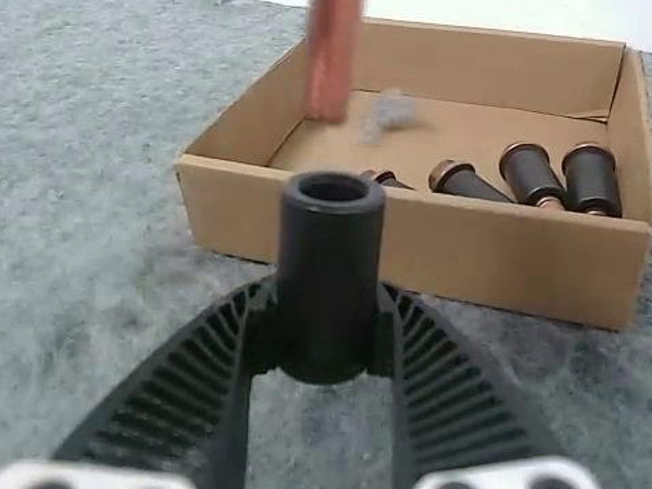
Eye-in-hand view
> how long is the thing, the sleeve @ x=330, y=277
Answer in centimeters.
I make the sleeve @ x=330, y=277 about 3.9 centimeters.
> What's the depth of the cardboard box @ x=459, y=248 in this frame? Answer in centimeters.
Estimated at 19.6 centimeters.
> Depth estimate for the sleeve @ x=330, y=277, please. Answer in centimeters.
Maybe 10.5 centimeters.
